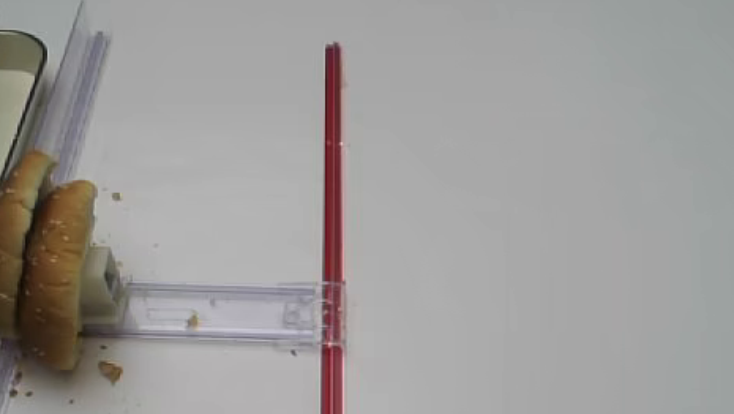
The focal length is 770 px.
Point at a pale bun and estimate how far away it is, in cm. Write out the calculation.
Position in the image: (51, 326)
Opposite edges: (45, 363), (64, 185)
Span in pixels = √((64 - 45)² + (363 - 185)²) = 179 px
Physical span ≈ 8.2 cm
Depth = focal length · physical span / span in pixels = 770 · 8.2 / 179 = 35.3 cm
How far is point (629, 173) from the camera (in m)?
0.471
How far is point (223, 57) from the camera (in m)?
0.533
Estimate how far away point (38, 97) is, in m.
0.487
